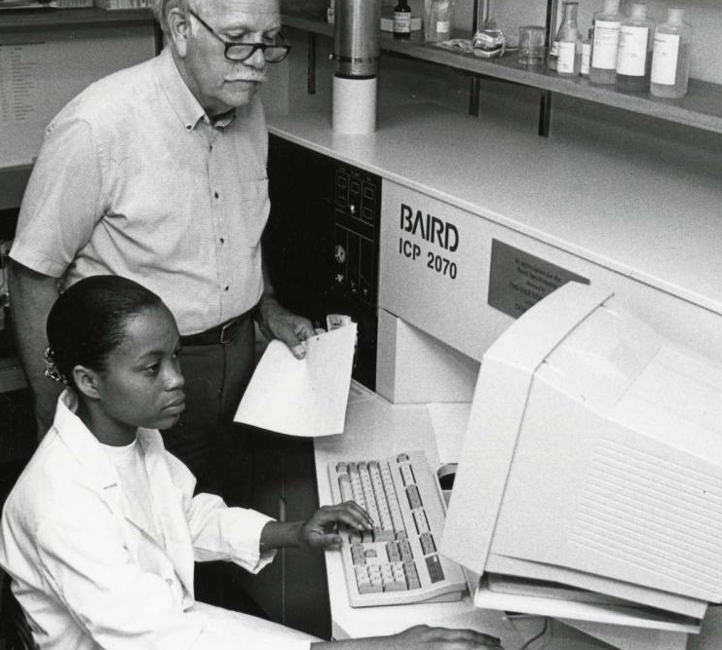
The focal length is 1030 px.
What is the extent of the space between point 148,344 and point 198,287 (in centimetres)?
53

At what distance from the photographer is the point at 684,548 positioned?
1.27 meters

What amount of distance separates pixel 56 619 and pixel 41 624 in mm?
24

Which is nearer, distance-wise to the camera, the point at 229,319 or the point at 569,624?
the point at 569,624

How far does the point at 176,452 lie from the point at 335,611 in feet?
2.26

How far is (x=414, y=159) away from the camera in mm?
2125

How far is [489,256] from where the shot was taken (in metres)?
1.81

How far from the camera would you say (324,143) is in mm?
2247

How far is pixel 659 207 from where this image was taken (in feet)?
6.01

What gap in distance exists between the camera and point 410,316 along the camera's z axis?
206 cm

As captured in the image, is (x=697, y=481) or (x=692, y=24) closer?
(x=697, y=481)

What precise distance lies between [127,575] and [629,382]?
705mm

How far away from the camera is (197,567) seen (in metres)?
2.55

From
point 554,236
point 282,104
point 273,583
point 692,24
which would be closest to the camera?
point 554,236

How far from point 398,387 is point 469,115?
0.82m

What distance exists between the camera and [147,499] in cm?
162

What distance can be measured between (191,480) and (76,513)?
1.30ft

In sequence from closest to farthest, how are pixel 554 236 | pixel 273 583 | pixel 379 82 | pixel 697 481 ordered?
1. pixel 697 481
2. pixel 554 236
3. pixel 273 583
4. pixel 379 82

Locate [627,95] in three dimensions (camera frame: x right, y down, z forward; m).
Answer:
(0.46, -0.39, 1.78)

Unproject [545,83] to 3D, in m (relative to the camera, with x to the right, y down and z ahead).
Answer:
(0.35, -0.46, 1.95)

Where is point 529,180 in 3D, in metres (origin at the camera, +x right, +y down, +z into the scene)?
(0.32, -0.28, 1.98)

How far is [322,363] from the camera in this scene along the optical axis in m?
2.02

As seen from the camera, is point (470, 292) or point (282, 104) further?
point (282, 104)
